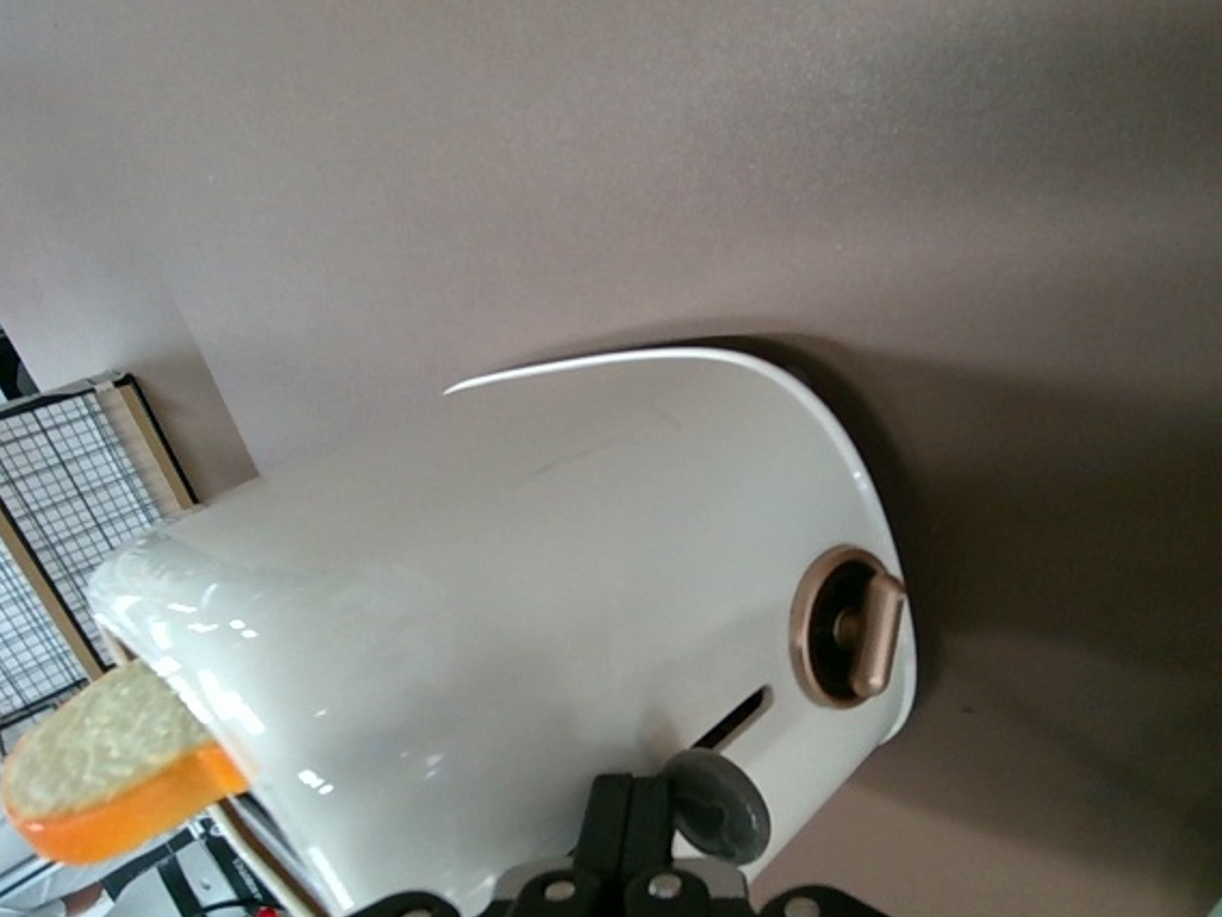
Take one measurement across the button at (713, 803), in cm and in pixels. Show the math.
True span ≈ 2.4 cm
Opposite edges: (670, 760), (762, 853)
Span in the image = √((762 − 670)² + (853 − 760)²) = 131 px
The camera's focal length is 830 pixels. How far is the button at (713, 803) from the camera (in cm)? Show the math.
Depth = focal length × true span ÷ span in the image = 830 × 2.4 ÷ 131 = 15.2 cm
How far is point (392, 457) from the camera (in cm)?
19.6
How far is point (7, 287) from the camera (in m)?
1.091
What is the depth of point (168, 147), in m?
0.482
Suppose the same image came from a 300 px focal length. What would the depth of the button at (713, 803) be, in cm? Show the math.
Depth = focal length × true span ÷ span in the image = 300 × 2.4 ÷ 131 = 5.5 cm
